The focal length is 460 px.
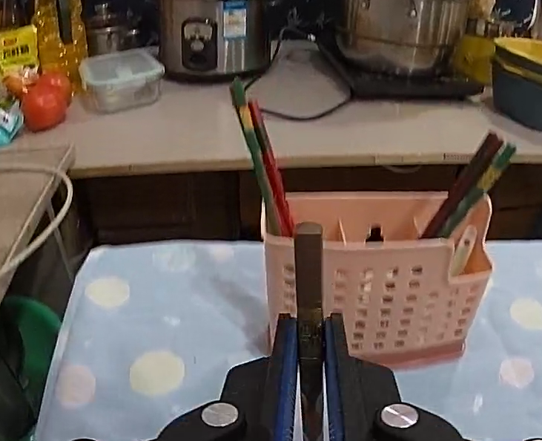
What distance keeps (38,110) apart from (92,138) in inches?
4.90

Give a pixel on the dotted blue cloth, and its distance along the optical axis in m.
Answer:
(161, 320), 0.448 m

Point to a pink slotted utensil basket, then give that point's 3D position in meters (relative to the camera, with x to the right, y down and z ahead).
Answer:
(377, 296), at (0.081, 0.059, 0.342)

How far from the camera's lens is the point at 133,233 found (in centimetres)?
85.6

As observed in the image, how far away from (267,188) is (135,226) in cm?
56.0

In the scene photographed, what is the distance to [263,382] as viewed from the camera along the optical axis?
0.096 metres

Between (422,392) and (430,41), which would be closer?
(422,392)

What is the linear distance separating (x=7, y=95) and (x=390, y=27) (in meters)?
0.788

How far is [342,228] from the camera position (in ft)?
1.245

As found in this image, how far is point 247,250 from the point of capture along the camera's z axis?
541 millimetres

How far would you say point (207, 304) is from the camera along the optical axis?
1.533ft

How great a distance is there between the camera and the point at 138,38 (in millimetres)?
997

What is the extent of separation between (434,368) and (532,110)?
0.627 m

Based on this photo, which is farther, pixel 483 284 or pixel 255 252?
pixel 255 252

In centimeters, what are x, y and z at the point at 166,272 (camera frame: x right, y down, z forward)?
(-11.9, 5.8, 50.8)

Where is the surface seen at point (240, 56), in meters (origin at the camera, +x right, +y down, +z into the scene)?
(-0.065, -0.332, 0.883)

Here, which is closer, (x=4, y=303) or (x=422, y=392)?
(x=422, y=392)

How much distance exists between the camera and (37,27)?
2.621 feet

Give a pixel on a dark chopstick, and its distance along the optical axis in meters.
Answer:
(309,289), 0.114 meters

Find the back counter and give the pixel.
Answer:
[384,141]

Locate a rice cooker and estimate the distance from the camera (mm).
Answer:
(213,21), 817 mm

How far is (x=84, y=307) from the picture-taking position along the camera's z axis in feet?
1.487
